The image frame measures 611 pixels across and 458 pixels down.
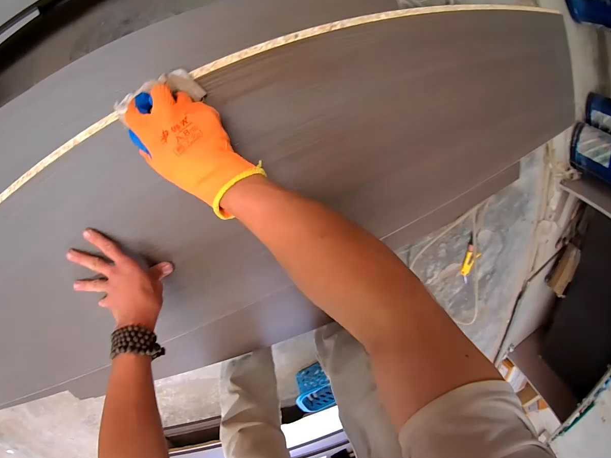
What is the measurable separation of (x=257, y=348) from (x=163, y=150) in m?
0.52

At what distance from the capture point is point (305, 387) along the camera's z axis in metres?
1.07

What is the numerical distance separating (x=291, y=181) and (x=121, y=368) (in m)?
0.36

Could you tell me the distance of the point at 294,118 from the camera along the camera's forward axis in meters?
0.44

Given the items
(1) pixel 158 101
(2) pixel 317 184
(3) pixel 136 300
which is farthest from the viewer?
(2) pixel 317 184

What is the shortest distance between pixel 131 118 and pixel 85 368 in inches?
20.47

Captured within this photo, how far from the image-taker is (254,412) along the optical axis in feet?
1.66

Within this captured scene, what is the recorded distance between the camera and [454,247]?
113.6cm

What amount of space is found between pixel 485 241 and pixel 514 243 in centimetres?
29.5

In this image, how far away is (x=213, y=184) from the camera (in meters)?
0.35

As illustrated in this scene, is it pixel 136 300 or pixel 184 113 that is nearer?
pixel 184 113

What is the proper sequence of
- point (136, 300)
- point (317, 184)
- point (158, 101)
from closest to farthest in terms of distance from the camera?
1. point (158, 101)
2. point (136, 300)
3. point (317, 184)

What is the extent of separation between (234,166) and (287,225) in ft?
0.34

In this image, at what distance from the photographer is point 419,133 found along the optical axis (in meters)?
0.53

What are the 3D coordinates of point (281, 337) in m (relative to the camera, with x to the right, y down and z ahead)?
(-0.053, 0.258, 0.719)

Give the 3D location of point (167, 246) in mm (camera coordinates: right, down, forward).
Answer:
(-221, 27, 471)

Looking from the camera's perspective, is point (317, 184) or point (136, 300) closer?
point (136, 300)

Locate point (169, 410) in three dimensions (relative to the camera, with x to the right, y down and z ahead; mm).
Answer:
(-508, 710, 995)

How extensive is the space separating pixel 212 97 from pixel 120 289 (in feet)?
0.99

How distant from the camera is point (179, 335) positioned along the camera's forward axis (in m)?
0.54

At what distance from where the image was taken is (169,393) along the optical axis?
3.128ft

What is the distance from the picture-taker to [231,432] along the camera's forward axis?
19.03 inches
